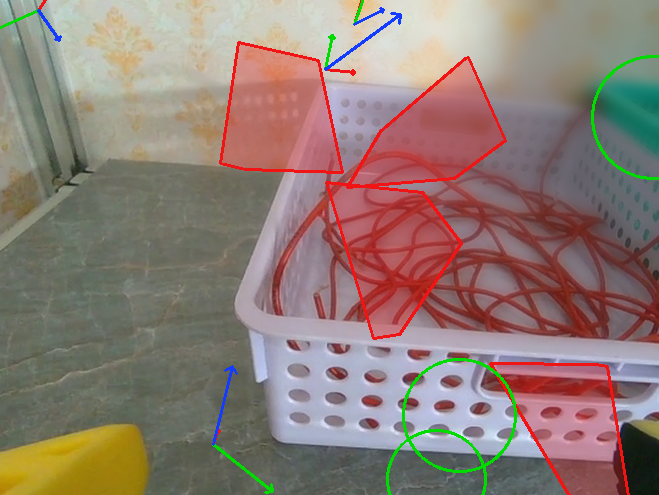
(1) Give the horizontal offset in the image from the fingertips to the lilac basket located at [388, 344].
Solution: Right 0.4 cm
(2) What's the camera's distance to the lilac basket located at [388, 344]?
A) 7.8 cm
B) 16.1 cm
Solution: B) 16.1 cm
